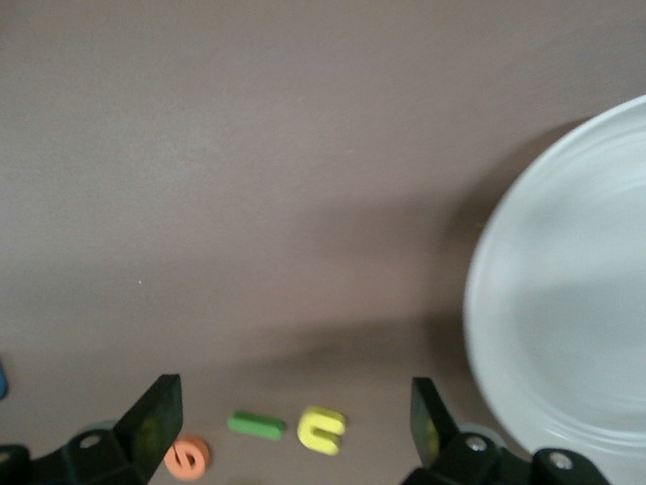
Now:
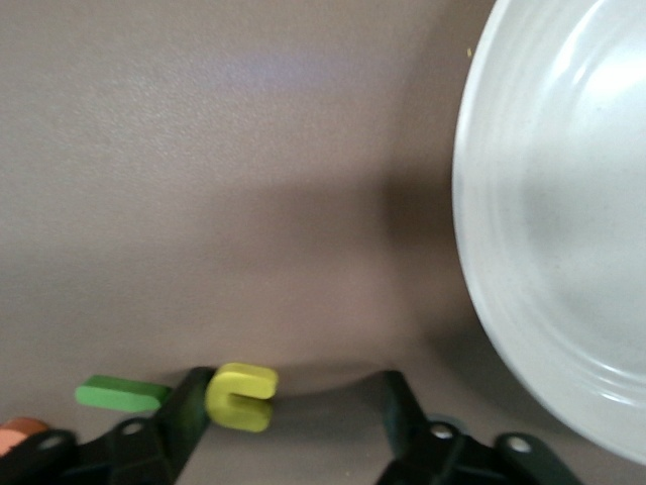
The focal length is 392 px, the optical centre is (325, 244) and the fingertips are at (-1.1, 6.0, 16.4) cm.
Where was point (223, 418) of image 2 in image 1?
[312, 443]
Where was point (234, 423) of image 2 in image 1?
[318, 447]
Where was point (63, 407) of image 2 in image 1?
[218, 431]
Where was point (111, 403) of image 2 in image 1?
[250, 431]
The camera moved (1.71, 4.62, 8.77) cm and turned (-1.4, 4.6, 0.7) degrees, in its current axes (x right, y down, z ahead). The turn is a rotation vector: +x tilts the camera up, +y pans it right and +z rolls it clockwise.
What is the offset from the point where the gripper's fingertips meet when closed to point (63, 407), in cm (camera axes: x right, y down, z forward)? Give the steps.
Match in image 1: (218, 431)
Lens distortion: small
Corrected for the turn = (218, 431) rotated by (1.4, -4.6, -0.7) degrees = (187, 425)
Shift in x = 187 - 63 = 124 px
Pixels from centre = 187 - 325 = -138 px
Depth = (focal length × move right - pixels from centre × move ahead) / shift = (392 × 1.71 - (-138) × 8.77) / 124 = (670.32 - (-1210.26)) / 124 = 1880.58 / 124 = 15.2 cm
Right of the camera ≈ -10.3 cm
Down from the camera ≈ 6.4 cm
Offset = (right, down, depth) - fingertips = (-10.3, 6.4, 15.2) - (-1.1, 6.0, 16.4) = (-9.2, 0.4, -1.2) cm
Between the fingers? no
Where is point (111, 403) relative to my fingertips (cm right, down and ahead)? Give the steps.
Match in image 1: (250, 431)
Lens distortion: small
Corrected for the turn = (250, 431) rotated by (1.4, -4.6, -0.7) degrees = (220, 424)
Shift in x = 220 - 111 = 109 px
Pixels from centre = 220 - 325 = -105 px
Depth = (focal length × move right - pixels from centre × move ahead) / shift = (392 × 1.71 - (-105) × 8.77) / 109 = (670.32 - (-920.85)) / 109 = 1591.17 / 109 = 14.6 cm
Right of the camera ≈ -8.1 cm
Down from the camera ≈ 6.0 cm
Offset = (right, down, depth) - fingertips = (-8.1, 6.0, 14.6) - (-1.1, 6.0, 16.4) = (-7.0, 0.0, -1.8) cm
Between the fingers? no
